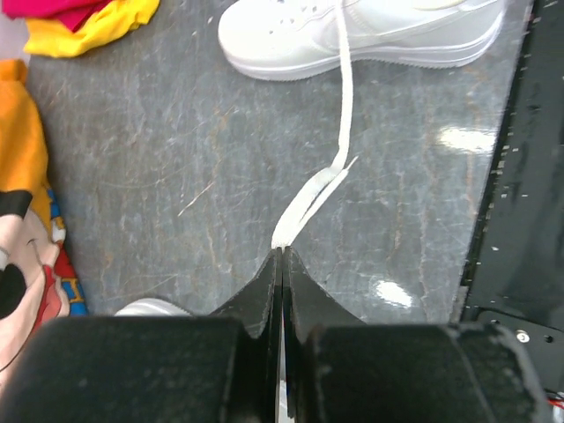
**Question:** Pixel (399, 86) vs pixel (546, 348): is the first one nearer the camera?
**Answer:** no

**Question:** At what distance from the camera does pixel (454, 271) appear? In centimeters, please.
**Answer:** 32.6 cm

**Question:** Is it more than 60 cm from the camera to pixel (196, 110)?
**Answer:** no

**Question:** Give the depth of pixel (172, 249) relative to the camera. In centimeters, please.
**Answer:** 44.7 cm

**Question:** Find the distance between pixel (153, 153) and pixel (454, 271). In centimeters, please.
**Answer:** 39.1 cm

